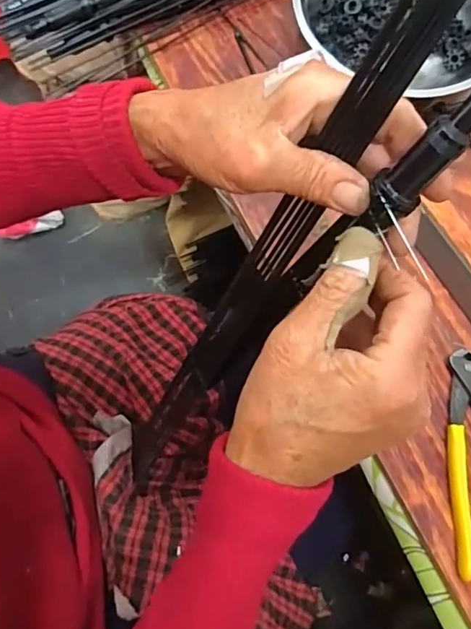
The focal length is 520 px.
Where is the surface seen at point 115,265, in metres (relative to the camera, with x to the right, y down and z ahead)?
(-0.283, -0.130, 1.287)

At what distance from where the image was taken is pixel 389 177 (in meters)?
0.23

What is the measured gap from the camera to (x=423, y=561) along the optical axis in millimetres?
419

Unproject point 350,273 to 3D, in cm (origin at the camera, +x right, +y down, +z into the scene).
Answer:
(5.4, -2.1, 23.6)

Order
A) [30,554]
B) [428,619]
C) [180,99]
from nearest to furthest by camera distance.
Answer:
[180,99]
[30,554]
[428,619]

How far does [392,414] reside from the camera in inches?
8.87

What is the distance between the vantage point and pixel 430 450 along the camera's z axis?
1.381 ft

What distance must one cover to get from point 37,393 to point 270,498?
377mm

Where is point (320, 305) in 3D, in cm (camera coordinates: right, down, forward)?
(4.0, -0.6, 23.8)

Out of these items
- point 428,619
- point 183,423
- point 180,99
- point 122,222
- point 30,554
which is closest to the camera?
point 180,99

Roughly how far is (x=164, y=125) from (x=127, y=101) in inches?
0.96

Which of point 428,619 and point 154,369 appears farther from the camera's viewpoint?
point 428,619

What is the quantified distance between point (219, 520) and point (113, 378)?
36.0 cm

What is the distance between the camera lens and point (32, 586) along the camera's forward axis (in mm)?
372

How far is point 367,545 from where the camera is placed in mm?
1106

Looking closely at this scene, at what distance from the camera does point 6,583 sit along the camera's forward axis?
33.7cm

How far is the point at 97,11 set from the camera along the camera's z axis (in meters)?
0.51

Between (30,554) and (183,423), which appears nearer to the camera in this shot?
(30,554)

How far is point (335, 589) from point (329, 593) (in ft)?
0.05

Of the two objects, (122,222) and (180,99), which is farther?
(122,222)

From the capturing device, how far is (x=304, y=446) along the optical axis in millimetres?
232

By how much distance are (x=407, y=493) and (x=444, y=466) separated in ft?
0.13

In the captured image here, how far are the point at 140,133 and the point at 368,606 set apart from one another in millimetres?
1107
